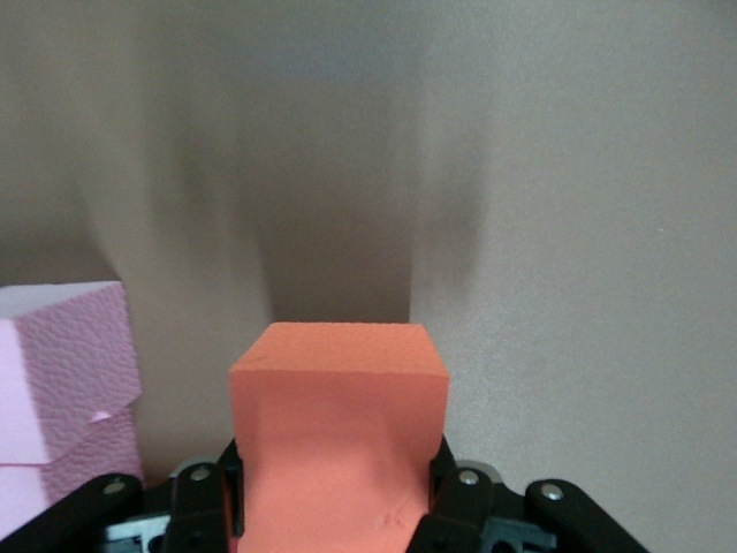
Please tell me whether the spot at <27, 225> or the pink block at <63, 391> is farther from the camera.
The spot at <27, 225>

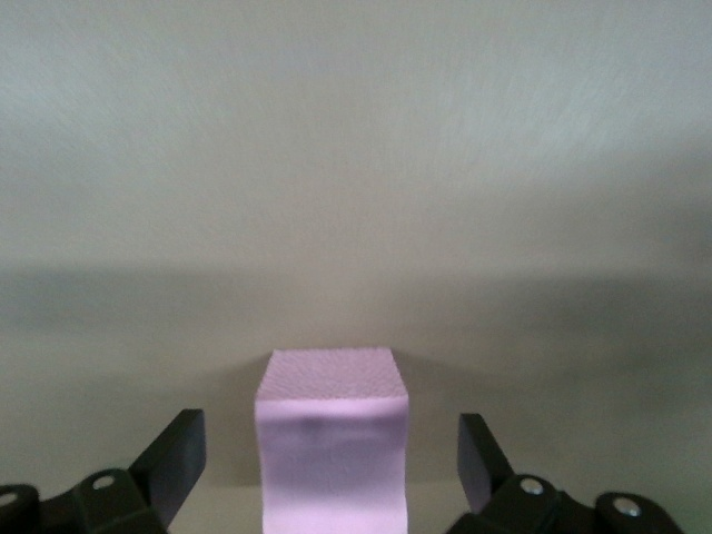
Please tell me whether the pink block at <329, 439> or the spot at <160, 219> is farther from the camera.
The spot at <160, 219>

